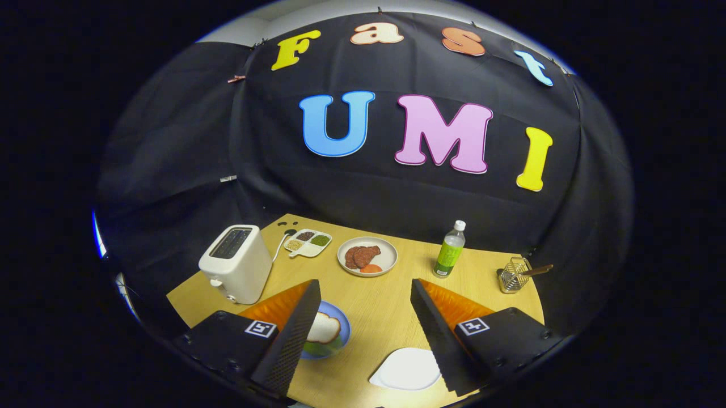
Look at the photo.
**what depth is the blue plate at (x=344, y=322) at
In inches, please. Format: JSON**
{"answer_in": 13.9}

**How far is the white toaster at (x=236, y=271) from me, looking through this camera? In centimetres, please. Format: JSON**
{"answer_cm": 31.9}

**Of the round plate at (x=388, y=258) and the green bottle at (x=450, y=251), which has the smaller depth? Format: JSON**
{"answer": "green bottle"}

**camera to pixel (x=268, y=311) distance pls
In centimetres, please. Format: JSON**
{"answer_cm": 8.6}

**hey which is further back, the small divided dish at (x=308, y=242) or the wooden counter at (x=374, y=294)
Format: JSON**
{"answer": "small divided dish"}

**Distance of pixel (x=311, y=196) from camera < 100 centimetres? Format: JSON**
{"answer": true}

